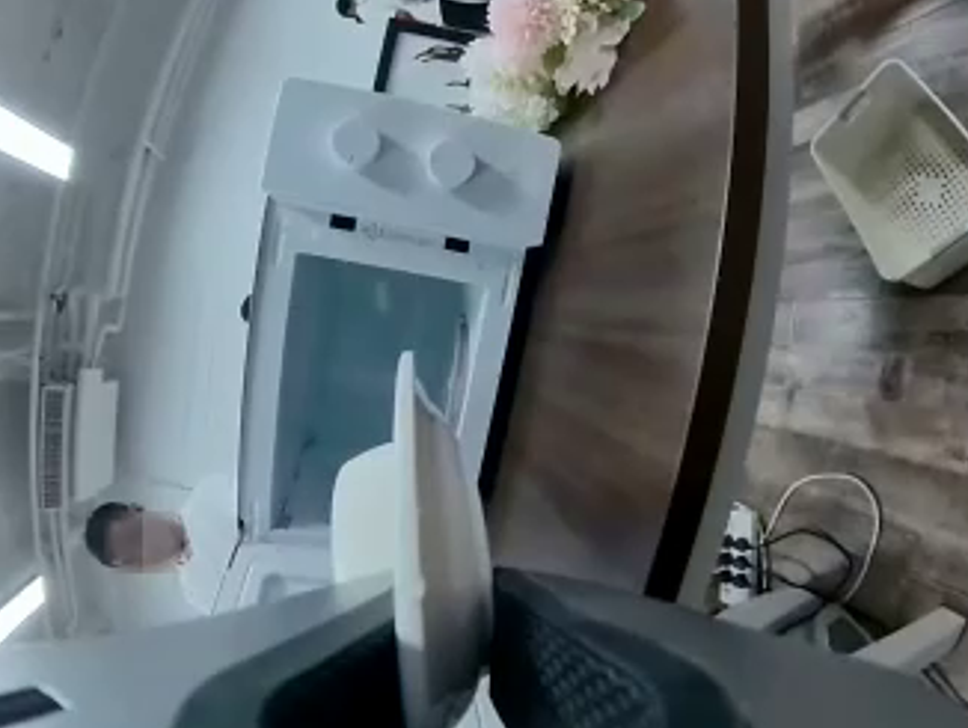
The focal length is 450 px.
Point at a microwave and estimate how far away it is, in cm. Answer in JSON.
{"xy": [408, 215], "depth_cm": 36.4}
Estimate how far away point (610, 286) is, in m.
0.296
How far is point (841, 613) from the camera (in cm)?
63.6
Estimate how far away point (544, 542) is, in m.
0.328
